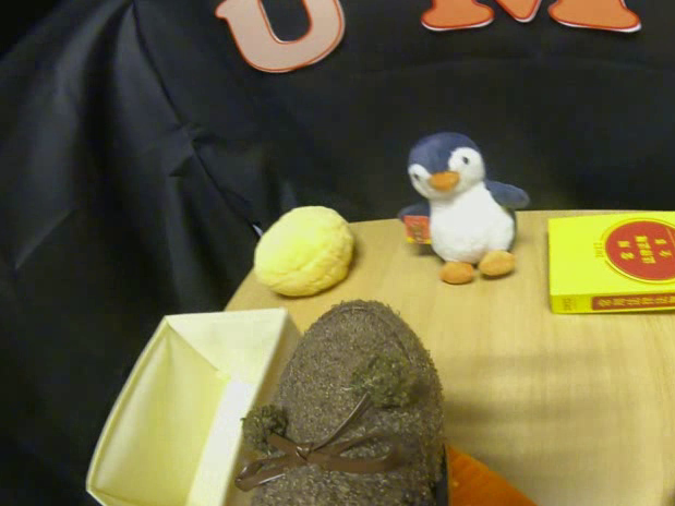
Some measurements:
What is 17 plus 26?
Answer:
43
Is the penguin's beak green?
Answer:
No, it's orange.
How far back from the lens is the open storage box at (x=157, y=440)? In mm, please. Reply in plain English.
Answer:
329mm from the camera.
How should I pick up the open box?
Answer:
Grip one side wall gently and keep it level.
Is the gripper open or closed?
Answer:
Can't tell; no gripper fingers are clearly visible.
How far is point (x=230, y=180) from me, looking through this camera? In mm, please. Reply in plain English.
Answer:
Around 979mm.
